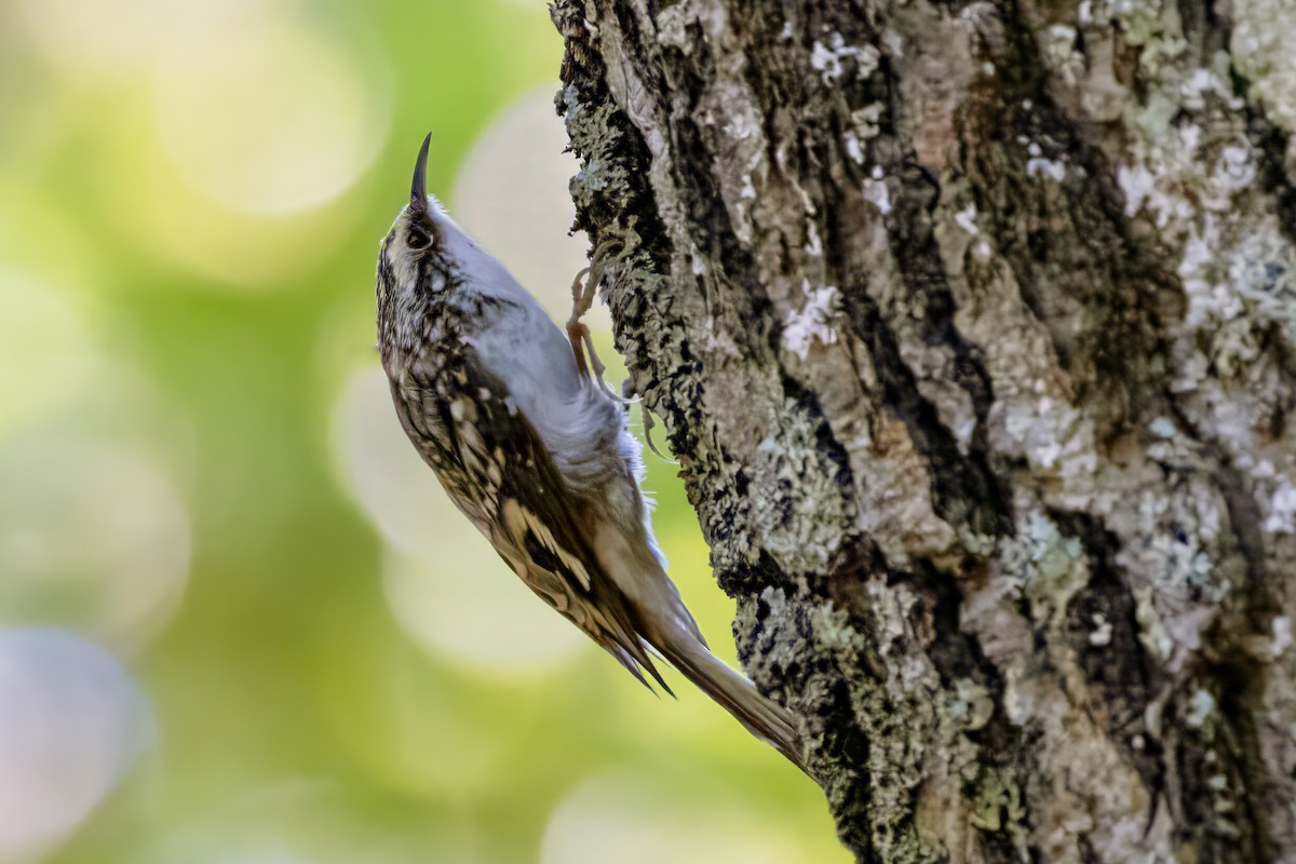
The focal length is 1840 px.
[request] How far away from the viewer does pixel 523,685 sit?
A. 417 mm
B. 283 mm
[reply] A. 417 mm
[request] So how far is pixel 278,563 from the bird at pixel 537,450?
A. 120 mm
B. 254 mm
[reply] A. 120 mm
[request] Please tell me the depth of the bird at pixel 537,450 as seen from the camera.
A. 167 mm
B. 308 mm
C. 90 mm
[reply] B. 308 mm
[request] Looking at this photo, what's the depth of pixel 811,508?
A. 368 mm
B. 204 mm
[reply] B. 204 mm
[request] distance from camera to pixel 1162,588?
A. 120 mm
B. 77 mm
C. 189 mm
D. 49 mm
[reply] C. 189 mm
[request] Guess how far pixel 278,563 is from the lens.
A. 204 mm
B. 103 mm
C. 406 mm
[reply] C. 406 mm
[request] Let me check the distance from pixel 811,508 to pixel 523,685.
A. 223 mm
B. 339 mm
[reply] A. 223 mm
